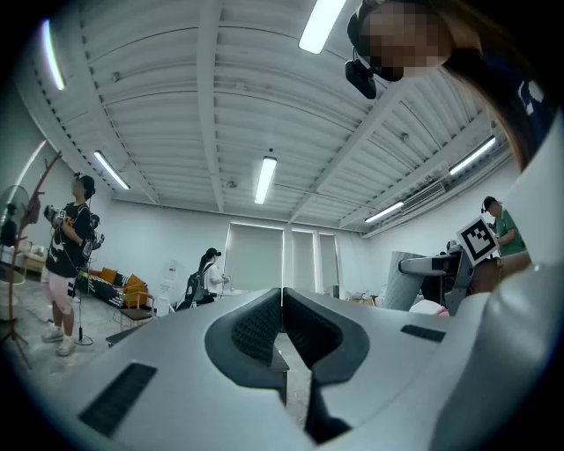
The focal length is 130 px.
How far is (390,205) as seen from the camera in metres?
2.910

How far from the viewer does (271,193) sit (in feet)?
10.492

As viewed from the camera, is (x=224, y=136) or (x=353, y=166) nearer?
(x=224, y=136)

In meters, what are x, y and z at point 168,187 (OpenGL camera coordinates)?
(-2.953, 0.922, -2.788)

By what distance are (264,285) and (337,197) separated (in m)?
3.117

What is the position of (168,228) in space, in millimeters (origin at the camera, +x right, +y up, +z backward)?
(-3307, -181, -3190)

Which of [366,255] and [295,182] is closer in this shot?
[295,182]

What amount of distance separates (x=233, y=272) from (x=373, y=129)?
4.309 meters

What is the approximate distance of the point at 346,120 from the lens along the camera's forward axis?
150.8cm

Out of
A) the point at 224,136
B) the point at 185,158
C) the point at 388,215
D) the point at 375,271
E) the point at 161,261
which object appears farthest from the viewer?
the point at 375,271

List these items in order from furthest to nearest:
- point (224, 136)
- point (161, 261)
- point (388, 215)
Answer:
point (388, 215), point (161, 261), point (224, 136)

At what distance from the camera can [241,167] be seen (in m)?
2.411

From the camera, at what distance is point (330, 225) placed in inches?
176.51

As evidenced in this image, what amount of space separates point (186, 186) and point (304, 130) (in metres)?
2.959

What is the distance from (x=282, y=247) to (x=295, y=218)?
1.042 meters

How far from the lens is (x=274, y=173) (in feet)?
8.439

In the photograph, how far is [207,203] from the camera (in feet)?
11.710

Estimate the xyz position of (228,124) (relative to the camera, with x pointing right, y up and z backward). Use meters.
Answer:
(-0.773, 1.422, -1.594)

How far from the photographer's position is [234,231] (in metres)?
3.884

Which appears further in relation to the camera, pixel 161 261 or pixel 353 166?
pixel 161 261

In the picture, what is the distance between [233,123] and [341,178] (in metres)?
2.293

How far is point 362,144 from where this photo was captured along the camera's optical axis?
6.052 ft

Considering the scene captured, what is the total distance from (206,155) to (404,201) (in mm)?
4864
